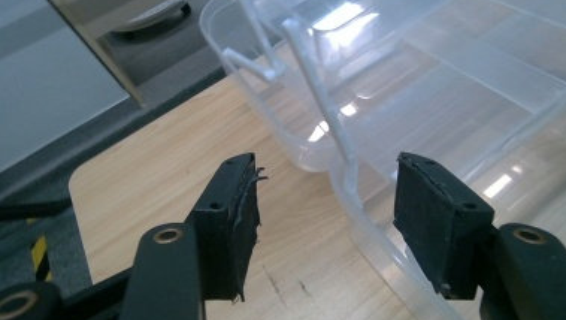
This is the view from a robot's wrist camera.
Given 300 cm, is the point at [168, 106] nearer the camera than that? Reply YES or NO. YES.
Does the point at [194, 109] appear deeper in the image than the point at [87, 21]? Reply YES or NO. NO.
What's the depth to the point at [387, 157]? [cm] Approx. 33.2 cm.
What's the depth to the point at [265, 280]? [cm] Approx. 29.3 cm.
